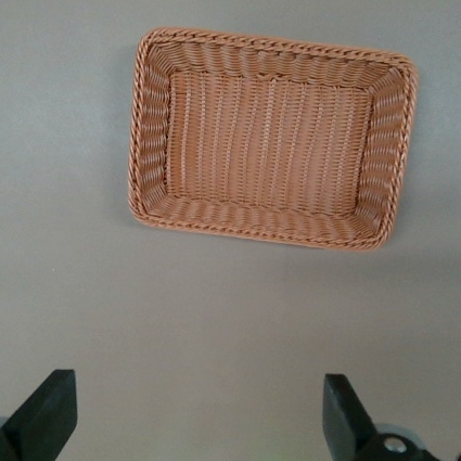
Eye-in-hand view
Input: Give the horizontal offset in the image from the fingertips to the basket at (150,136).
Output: 91 mm left, roughly.
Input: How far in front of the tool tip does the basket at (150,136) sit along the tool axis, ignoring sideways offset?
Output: 404 mm ahead.
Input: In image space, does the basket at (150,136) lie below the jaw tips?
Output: No.
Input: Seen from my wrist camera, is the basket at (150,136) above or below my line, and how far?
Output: You need 161 mm up.
